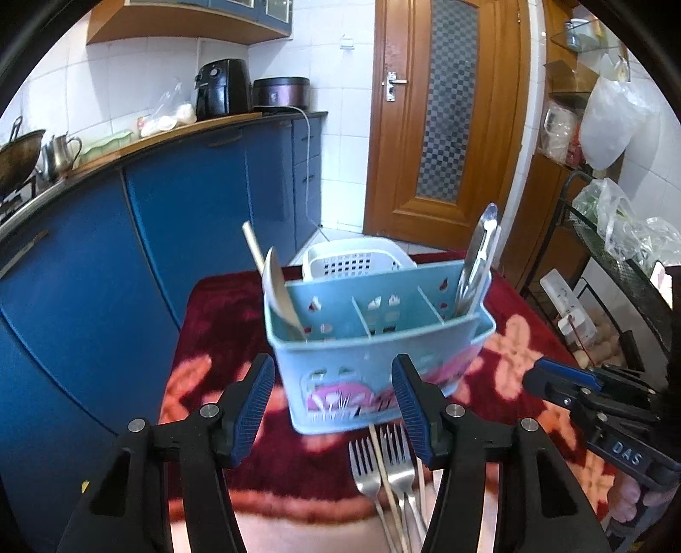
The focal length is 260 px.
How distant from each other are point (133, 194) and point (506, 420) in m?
0.766

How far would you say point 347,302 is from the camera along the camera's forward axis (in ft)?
0.709

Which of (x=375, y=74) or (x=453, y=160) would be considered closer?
(x=375, y=74)

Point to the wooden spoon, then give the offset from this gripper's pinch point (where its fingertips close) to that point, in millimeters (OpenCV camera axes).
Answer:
[281, 294], offset (-36, -33, 43)

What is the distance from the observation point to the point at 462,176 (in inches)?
50.19

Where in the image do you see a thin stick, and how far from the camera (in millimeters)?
[254,249], 171 millimeters

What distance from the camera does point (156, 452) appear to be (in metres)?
0.055

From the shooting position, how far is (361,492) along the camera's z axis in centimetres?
18.1

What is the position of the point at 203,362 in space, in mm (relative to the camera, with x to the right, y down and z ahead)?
(-165, 89, 292)

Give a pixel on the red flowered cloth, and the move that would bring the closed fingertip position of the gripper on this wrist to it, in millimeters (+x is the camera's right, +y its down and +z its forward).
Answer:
(221, 306), offset (-171, -11, 241)

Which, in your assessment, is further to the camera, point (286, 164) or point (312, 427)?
point (286, 164)

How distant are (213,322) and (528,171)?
61.19 inches

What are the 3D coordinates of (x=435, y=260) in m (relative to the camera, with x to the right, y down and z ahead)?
(0.193, -0.060, 0.483)

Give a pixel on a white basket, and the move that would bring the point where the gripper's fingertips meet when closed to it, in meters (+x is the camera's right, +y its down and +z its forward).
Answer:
(353, 264), offset (0.026, -0.073, 0.235)

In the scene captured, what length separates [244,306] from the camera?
1.222ft

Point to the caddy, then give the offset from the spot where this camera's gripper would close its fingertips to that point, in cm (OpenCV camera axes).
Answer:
(375, 340), offset (2.4, -0.5, 2.3)

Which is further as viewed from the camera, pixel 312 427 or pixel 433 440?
pixel 312 427

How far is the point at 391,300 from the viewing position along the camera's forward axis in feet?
0.744

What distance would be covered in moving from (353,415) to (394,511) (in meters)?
0.101

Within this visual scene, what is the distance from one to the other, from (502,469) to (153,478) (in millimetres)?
104

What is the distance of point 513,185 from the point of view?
1.179 meters

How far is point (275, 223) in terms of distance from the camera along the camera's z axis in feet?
3.732
